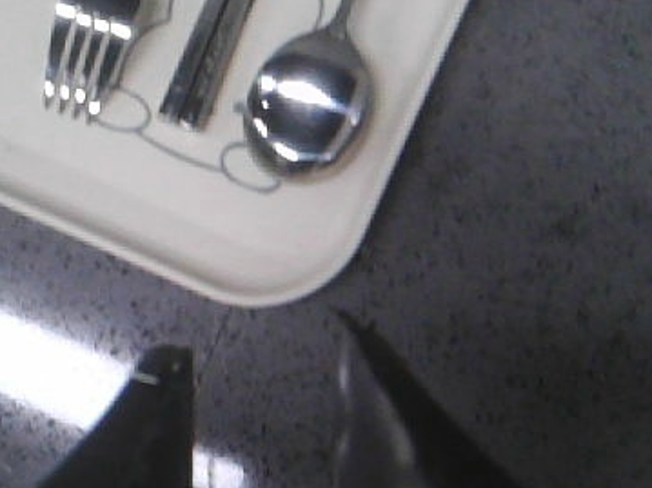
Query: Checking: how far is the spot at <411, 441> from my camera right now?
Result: Approx. 3.5in
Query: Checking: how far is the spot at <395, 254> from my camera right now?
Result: Approx. 10.9in
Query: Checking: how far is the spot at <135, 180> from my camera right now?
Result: Approx. 10.7in
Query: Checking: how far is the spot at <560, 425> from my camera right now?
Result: Approx. 10.8in
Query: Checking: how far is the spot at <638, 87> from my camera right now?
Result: Approx. 11.1in
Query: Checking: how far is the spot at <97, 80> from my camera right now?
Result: Approx. 10.8in
